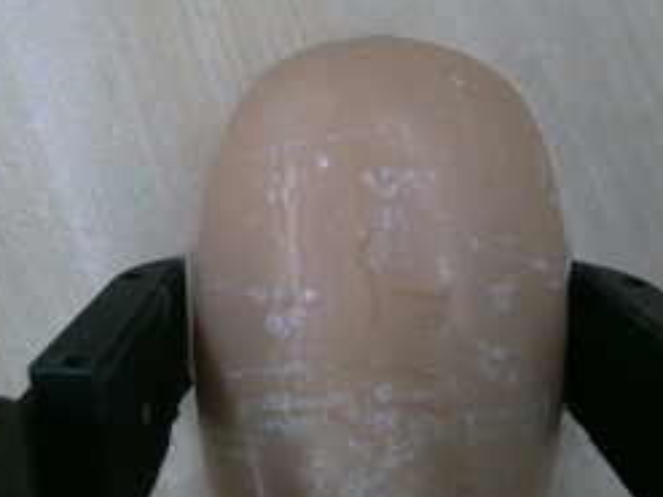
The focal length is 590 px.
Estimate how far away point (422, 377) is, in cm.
7.0
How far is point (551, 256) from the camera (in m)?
0.080
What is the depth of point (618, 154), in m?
0.108
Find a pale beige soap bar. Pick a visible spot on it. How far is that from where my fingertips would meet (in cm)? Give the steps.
Where the fingertips would meet: pixel (361, 286), depth ≈ 11.2 cm
Pale beige soap bar: pixel (382, 261), depth ≈ 7.1 cm
Ahead = object depth - fingertip depth = 7.1 - 11.2 = -4.1 cm
Right of the fingertips ≈ -0.1 cm
Down from the fingertips ≈ -0.5 cm
Distance = sqrt(ahead^2 + right^2 + down^2) = sqrt((-4.1)^2 + (-0.1)^2 + (-0.5)^2) = 4.1 cm
